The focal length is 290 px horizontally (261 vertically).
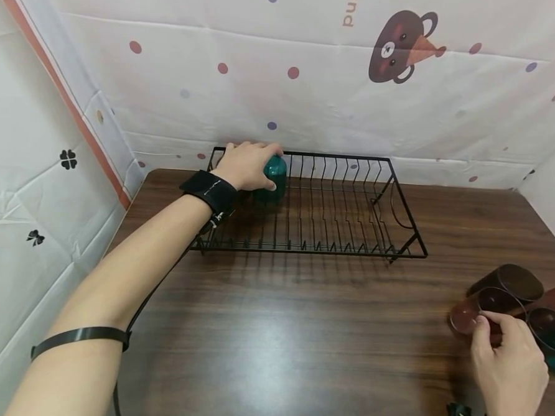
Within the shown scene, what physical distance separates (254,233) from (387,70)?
1.372 ft

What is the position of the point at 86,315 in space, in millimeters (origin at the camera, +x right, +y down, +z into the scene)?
(-181, 113, 282)

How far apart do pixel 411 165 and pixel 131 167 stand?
0.687 meters

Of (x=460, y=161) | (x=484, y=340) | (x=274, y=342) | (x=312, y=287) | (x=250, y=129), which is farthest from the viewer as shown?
(x=460, y=161)

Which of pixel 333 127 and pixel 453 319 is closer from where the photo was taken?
pixel 453 319

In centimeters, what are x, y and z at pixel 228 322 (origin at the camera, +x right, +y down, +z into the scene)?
(-8.2, 21.4, 49.1)

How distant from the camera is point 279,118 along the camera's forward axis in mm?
581

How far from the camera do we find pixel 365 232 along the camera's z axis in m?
0.615

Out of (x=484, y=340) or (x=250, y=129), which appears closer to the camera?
(x=484, y=340)

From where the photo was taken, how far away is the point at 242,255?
589 mm

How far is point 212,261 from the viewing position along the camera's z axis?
1.902 feet

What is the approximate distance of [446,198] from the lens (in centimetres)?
74.9

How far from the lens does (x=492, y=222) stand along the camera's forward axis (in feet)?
2.208

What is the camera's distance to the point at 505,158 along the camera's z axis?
2.208 feet

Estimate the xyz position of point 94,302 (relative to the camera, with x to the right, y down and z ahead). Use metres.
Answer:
(-0.178, 0.102, 0.290)

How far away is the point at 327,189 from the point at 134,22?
1.580 ft

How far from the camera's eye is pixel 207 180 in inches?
16.60

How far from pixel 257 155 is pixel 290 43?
20.2 cm

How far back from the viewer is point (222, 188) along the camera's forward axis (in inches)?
16.66

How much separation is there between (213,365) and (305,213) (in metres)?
0.348

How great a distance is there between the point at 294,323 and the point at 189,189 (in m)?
0.303

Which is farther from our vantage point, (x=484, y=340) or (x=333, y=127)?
(x=333, y=127)

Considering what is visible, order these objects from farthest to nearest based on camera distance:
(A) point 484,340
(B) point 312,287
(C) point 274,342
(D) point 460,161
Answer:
1. (D) point 460,161
2. (B) point 312,287
3. (C) point 274,342
4. (A) point 484,340
